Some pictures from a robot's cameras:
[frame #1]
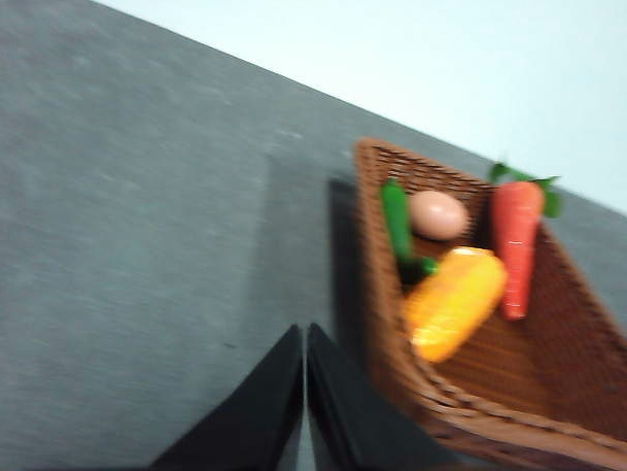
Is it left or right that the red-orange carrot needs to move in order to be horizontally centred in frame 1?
left

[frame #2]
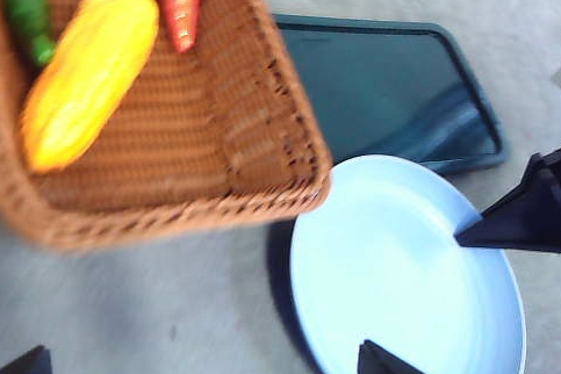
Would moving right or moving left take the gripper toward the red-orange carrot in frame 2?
left

